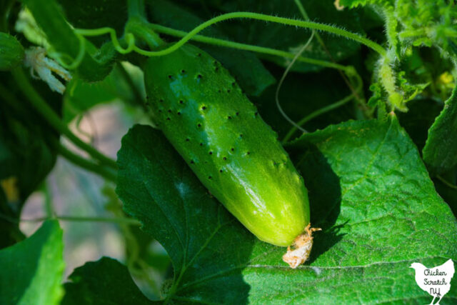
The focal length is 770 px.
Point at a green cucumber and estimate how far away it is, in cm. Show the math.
Position in the image: (227, 143)
Opposite edges: (161, 57), (297, 236)
Size in the image = √((297 - 161)² + (236 - 57)²) = 225 px
Physical size ≈ 11.2 cm
Depth = focal length × physical size / size in the image = 770 × 11.2 / 225 = 38.3 cm
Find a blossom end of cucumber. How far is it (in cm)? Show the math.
Position in the image: (300, 248)
Opposite edges: (289, 265), (313, 228)
Size in the image = √((313 - 289)² + (265 - 228)²) = 44 px
Physical size ≈ 2.1 cm
Depth = focal length × physical size / size in the image = 770 × 2.1 / 44 = 36.8 cm
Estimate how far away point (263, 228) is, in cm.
37.4
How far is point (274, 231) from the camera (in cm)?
37.1
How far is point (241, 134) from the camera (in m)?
0.381
